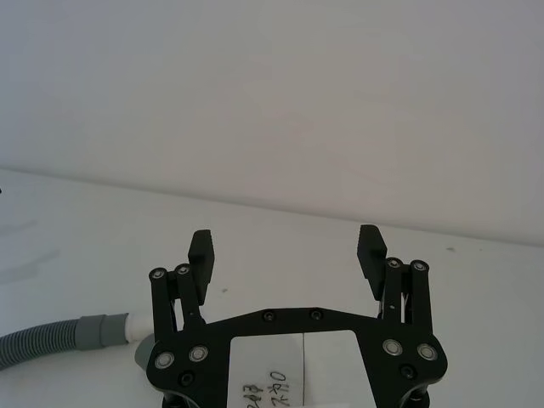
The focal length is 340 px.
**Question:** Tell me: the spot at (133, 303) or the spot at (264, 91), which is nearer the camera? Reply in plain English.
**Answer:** Between the spot at (133, 303) and the spot at (264, 91), the one closer to the camera is the spot at (133, 303).

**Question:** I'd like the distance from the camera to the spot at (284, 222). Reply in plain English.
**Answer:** The camera sees the spot at (284, 222) at a depth of 40.2 cm.

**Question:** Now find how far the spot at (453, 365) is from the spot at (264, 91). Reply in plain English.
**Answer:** The distance from the spot at (264, 91) to the spot at (453, 365) is 30.2 cm.

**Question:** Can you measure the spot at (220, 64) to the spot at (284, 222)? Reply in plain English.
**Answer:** The segment joining the spot at (220, 64) and the spot at (284, 222) has a length of 19.0 cm.

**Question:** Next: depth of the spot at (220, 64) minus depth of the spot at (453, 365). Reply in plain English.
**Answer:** How much farther the spot at (220, 64) is than the spot at (453, 365) from the camera: 9.0 cm.

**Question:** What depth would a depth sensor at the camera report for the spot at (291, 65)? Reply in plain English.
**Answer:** Looking through the camera, the spot at (291, 65) is about 33.1 cm away.

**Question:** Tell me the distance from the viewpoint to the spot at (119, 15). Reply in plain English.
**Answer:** The distance between the lens and the spot at (119, 15) is 35.3 cm.

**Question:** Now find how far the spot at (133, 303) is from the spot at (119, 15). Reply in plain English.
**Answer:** As the crow flies, the spot at (119, 15) to the spot at (133, 303) is 29.9 cm.

